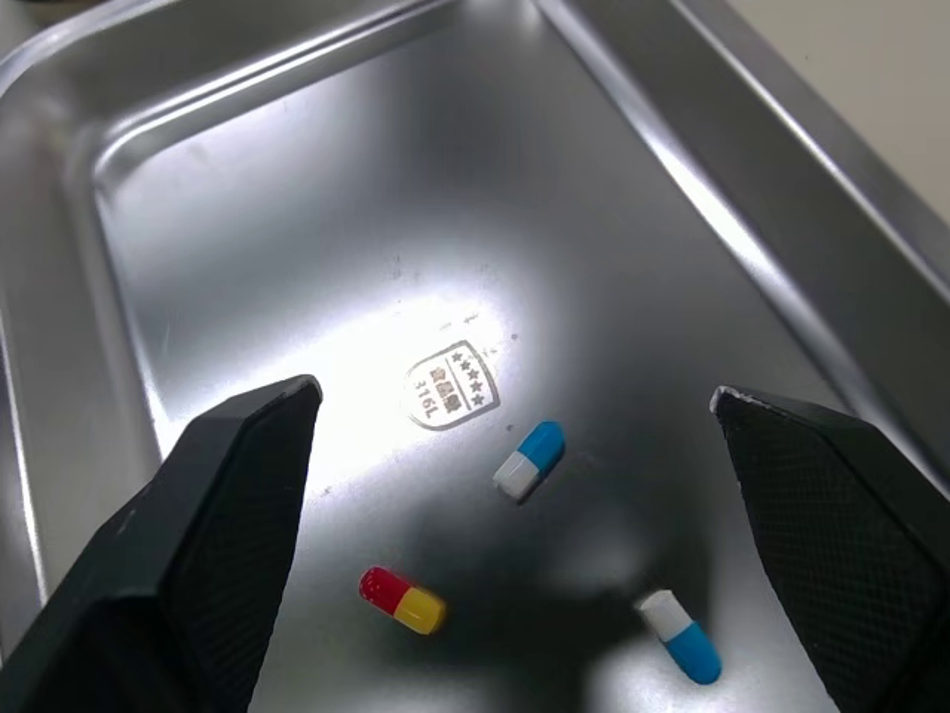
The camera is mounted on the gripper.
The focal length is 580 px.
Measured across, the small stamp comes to 0.9 in.
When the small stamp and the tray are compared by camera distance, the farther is the tray.
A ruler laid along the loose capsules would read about 0.8 in.
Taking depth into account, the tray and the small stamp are 3.6 in apart.
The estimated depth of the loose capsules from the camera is 5.3 in.
